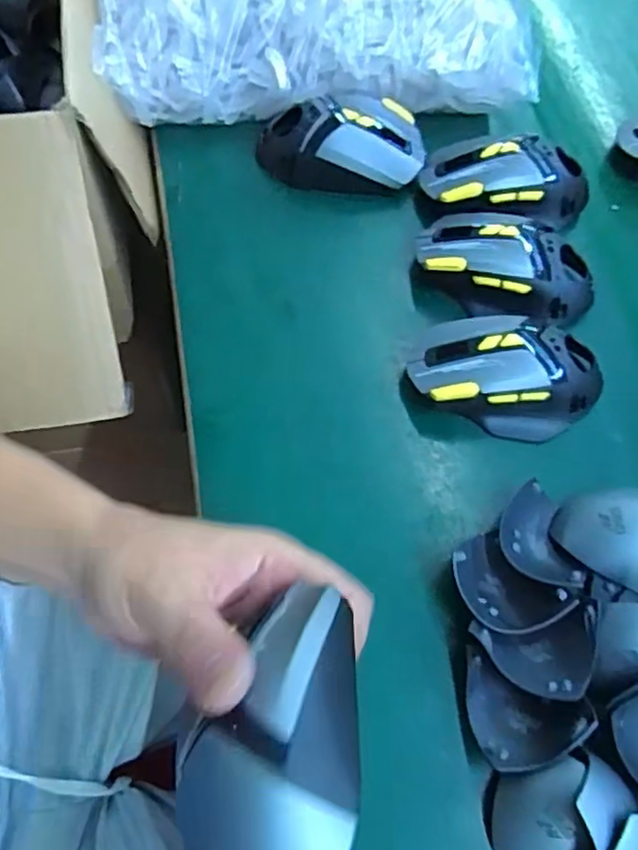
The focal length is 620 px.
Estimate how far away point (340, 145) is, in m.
0.427
